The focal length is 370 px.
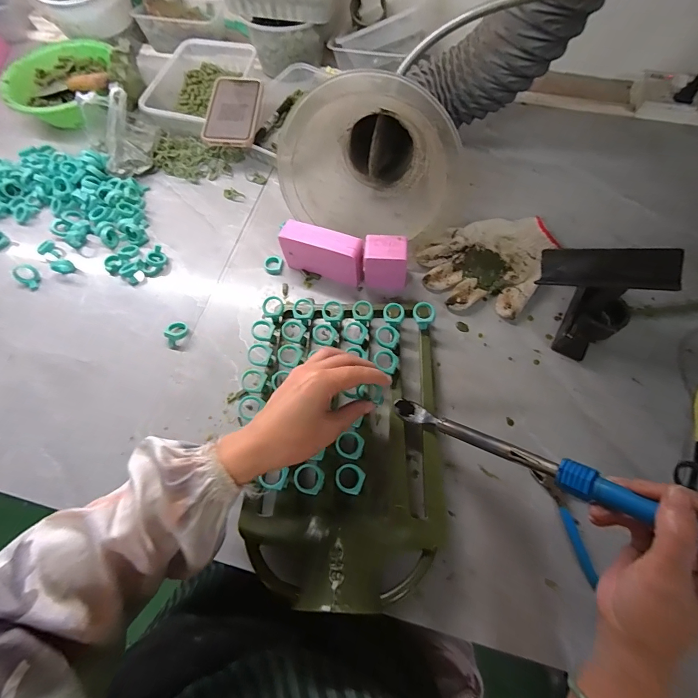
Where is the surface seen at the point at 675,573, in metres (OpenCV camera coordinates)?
(0.207, 0.142, 0.237)

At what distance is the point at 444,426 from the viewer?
0.39 meters

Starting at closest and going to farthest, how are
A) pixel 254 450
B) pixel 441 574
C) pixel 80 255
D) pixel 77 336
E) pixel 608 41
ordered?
1. pixel 254 450
2. pixel 441 574
3. pixel 77 336
4. pixel 80 255
5. pixel 608 41

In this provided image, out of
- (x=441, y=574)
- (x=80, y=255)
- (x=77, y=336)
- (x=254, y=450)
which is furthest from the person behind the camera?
(x=80, y=255)

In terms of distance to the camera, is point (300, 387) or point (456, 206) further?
point (456, 206)

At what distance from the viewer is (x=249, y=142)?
0.58 meters

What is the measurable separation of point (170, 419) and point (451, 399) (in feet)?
1.12

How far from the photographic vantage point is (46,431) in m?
0.48

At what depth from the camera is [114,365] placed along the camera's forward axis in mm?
502

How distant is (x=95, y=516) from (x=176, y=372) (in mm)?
227

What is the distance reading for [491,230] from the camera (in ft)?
1.75

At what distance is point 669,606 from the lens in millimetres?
243

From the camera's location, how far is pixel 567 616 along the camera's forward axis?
14.06 inches

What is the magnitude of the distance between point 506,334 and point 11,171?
0.81m

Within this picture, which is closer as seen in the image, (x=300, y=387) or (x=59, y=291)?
(x=300, y=387)

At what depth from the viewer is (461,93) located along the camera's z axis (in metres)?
0.53

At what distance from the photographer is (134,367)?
49.7cm

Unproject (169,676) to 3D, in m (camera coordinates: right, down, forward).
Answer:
(-0.176, 0.323, 0.389)

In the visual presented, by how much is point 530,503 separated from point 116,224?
671 mm

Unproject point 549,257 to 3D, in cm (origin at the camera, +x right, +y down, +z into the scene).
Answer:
(25.0, -11.5, 45.2)

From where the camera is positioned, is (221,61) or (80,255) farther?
(221,61)

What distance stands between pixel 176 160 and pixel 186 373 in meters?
0.39

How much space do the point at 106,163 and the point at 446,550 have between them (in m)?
0.74
